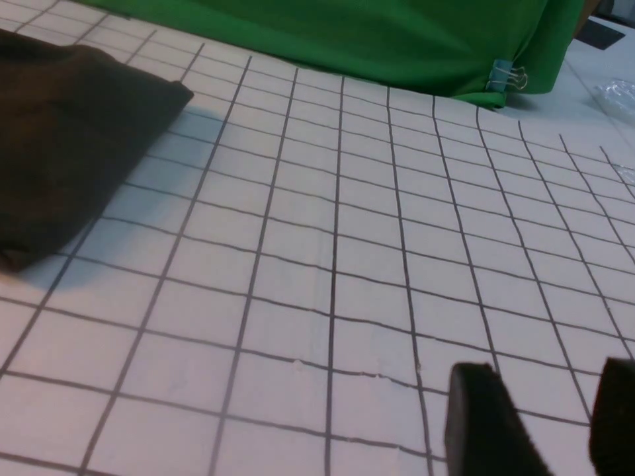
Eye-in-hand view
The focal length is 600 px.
Depth of the spot at (x=229, y=441) from the viewer (centimetres)?
Relative to the camera, the spot at (x=229, y=441) sits at a depth of 26 cm.
Depth of the spot at (x=389, y=198) from the viewer (centimetres)?
Relative to the camera, the spot at (x=389, y=198) sits at a depth of 45 cm.
Depth of the spot at (x=26, y=365) from the viewer (centimetres)?
Relative to the camera, the spot at (x=26, y=365) sits at a depth of 27 cm.
Depth of the spot at (x=246, y=414) from the viewer (centimetres)?
Relative to the camera, the spot at (x=246, y=414) sits at a depth of 28 cm.
